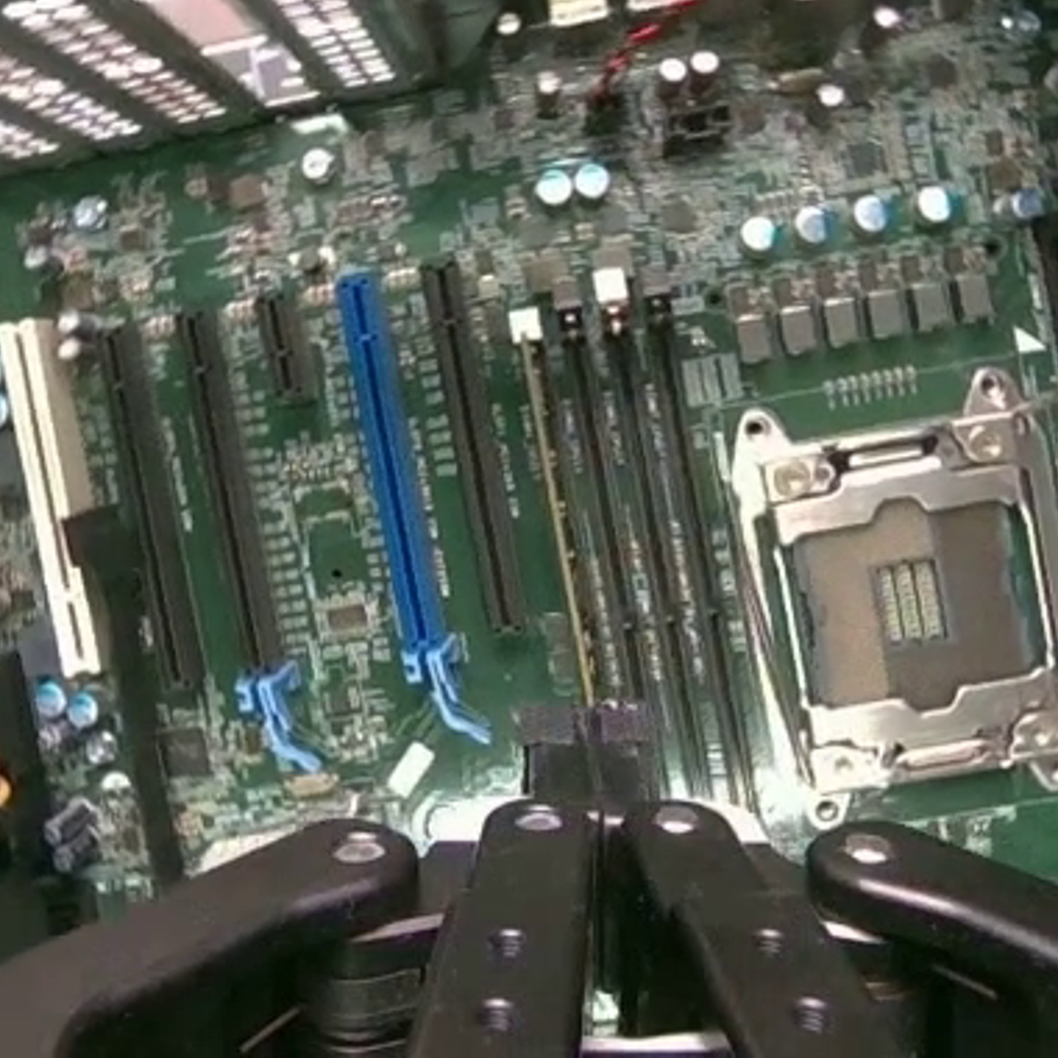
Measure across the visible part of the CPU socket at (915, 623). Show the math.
Real span ≈ 8.4 cm
Edges: (882, 430), (942, 776)
Span in the image = sqrt((942 - 882)^2 + (776 - 430)^2) = 351 px
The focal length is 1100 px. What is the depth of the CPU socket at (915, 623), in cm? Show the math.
Distance = focal length * real span / span in the image = 1100 * 8.4 / 351 = 26.3 cm
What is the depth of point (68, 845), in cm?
26.9
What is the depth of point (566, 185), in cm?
25.8
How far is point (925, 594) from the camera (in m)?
0.262
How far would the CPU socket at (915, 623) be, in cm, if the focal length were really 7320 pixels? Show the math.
Distance = focal length * real span / span in the image = 7320 * 8.4 / 351 = 175.2 cm
